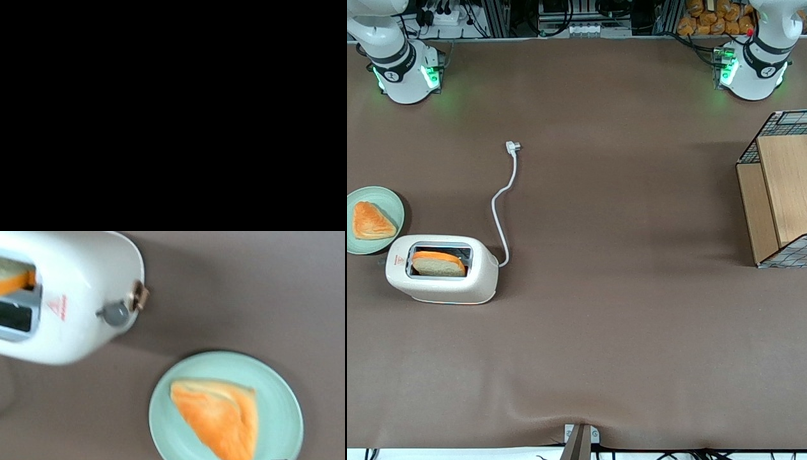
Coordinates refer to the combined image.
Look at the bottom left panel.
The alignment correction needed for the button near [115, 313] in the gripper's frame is 0.056 m to the left and 0.035 m up.
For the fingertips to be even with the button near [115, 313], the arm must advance 0.225 m.
